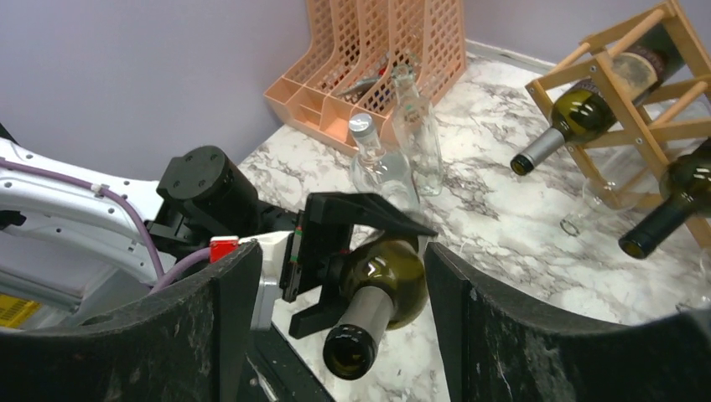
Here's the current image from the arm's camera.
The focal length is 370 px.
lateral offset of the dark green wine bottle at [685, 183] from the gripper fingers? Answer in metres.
The lateral shift required before the jaws line up with the dark green wine bottle at [685, 183] is 0.350 metres to the right.
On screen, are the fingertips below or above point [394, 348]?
The fingertips appear above point [394, 348] in the photo.
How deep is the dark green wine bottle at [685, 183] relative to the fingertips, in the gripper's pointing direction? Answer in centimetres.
Moving straight along its axis, the tool tip reaches the level of the dark green wine bottle at [685, 183] after 17.6 centimetres.
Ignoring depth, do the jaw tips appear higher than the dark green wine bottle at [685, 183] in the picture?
No.
